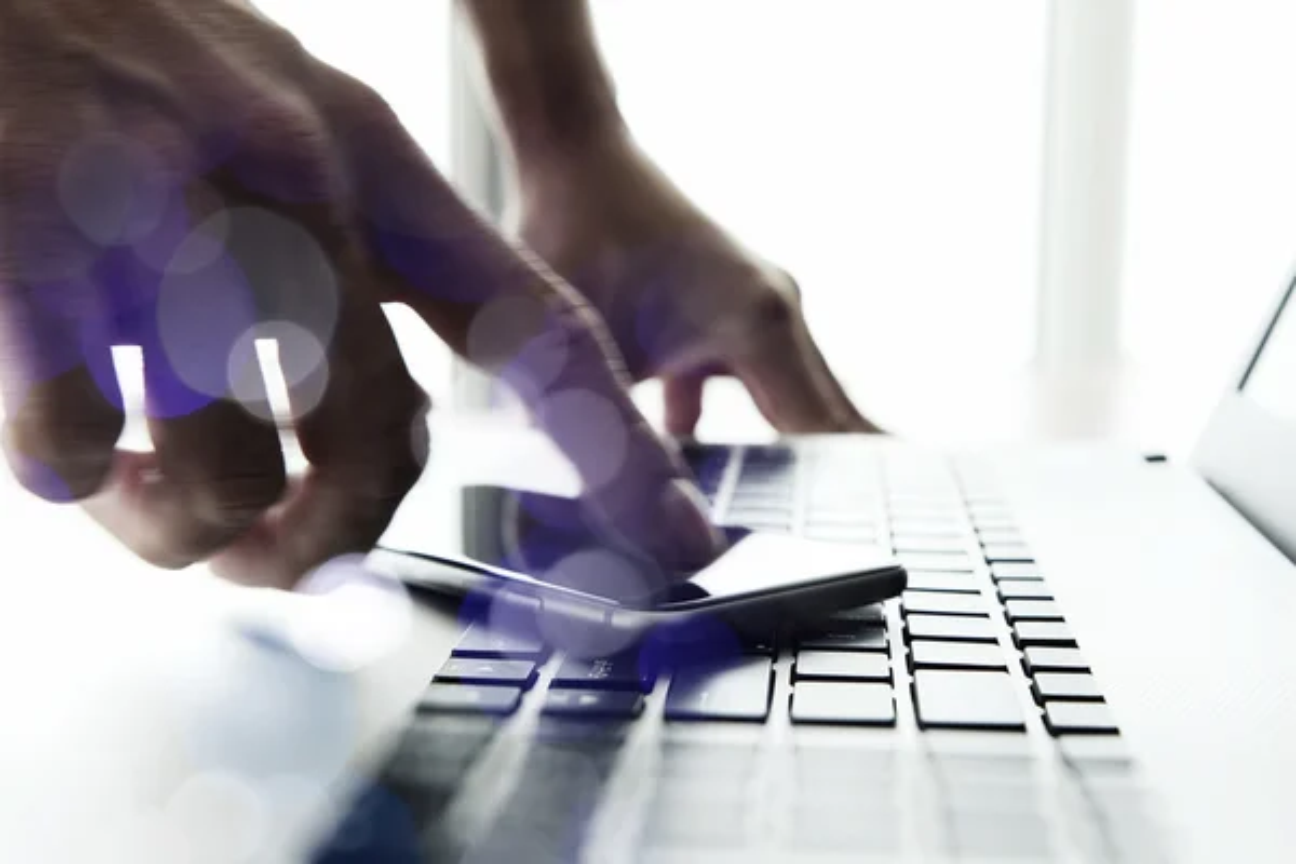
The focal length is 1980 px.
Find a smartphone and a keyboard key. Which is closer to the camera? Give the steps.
Smartphone: at (623, 582), depth ≈ 32.8 cm
Keyboard key: at (966, 700), depth ≈ 28.6 cm
Depths: 28.6 < 32.8
Closer: keyboard key
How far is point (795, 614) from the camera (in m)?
0.320
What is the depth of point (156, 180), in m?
0.321
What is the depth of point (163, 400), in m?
0.318
